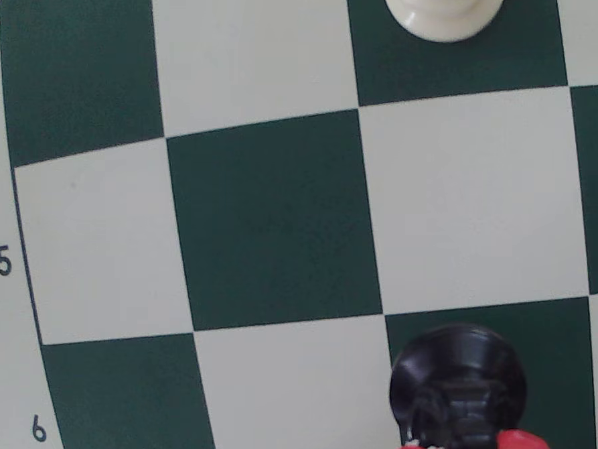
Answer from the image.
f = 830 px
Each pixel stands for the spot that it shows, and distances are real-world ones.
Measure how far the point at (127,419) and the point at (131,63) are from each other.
approx. 7.0 cm
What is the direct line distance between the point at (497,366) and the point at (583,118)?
approx. 4.6 cm
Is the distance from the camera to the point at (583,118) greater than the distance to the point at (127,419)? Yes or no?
no
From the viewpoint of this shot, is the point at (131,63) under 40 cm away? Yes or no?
yes
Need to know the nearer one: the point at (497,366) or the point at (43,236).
the point at (497,366)
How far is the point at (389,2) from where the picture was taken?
approx. 13.5 cm
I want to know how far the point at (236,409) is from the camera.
approx. 15.4 cm
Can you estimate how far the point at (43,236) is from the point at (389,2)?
approx. 8.1 cm
